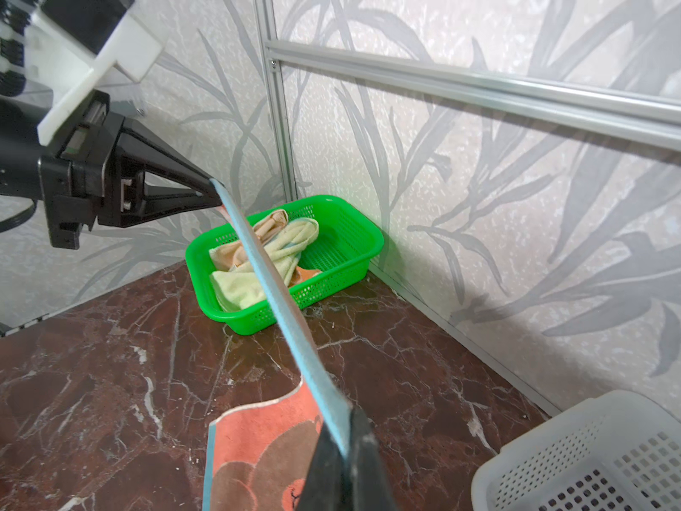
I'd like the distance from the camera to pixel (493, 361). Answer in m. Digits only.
0.503
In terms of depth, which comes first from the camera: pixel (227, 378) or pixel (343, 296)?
pixel (227, 378)
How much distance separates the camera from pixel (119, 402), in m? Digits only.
0.470
